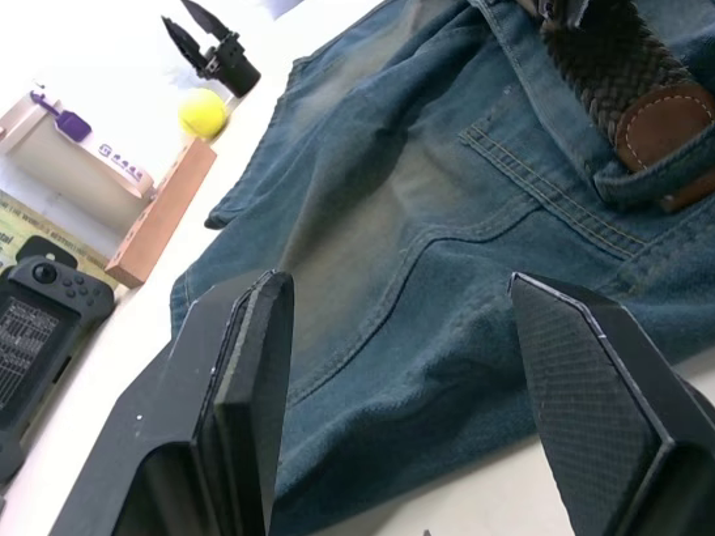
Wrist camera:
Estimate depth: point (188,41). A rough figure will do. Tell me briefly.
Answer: In this image, the depth of point (188,41) is roughly 74cm.
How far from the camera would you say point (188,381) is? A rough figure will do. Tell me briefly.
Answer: Point (188,381) is at a depth of 6cm.
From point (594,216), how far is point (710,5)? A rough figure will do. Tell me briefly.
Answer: Taking depth into account, point (594,216) and point (710,5) are 10cm apart.
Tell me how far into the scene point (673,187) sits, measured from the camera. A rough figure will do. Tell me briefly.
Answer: From where the picture was taken, point (673,187) is about 17cm away.
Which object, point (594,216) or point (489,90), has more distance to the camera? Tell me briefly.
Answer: Checking point (594,216) against point (489,90), the farther from the camera turns out to be point (489,90).
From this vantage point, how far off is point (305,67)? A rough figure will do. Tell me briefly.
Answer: Point (305,67) has a depth from the camera of 63cm.
